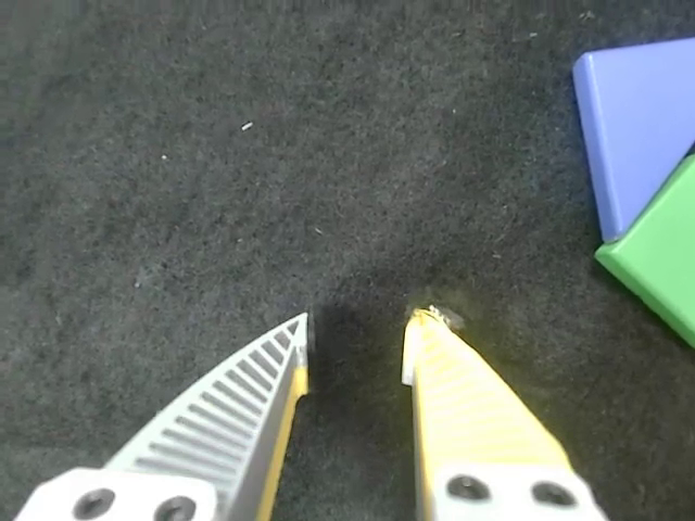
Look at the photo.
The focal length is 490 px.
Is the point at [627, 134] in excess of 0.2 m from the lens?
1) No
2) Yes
1
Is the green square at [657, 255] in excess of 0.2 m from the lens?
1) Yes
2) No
2
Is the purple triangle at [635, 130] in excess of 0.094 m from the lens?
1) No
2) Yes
2
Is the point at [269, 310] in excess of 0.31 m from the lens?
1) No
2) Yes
1
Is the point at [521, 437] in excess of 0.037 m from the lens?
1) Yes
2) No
1
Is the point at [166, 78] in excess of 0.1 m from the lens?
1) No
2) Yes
2
